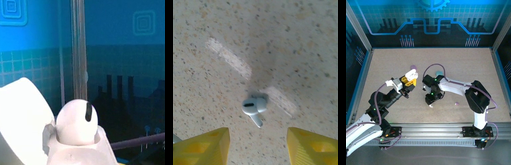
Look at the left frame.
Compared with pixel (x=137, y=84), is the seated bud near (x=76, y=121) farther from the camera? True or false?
False
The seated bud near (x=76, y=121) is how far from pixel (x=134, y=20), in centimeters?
79.6 centimetres
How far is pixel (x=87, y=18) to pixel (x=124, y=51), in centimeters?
19.4 centimetres
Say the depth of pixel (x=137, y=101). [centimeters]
87.1 centimetres
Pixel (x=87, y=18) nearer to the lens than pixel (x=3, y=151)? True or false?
False
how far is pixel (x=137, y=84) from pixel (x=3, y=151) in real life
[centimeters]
83.6 centimetres
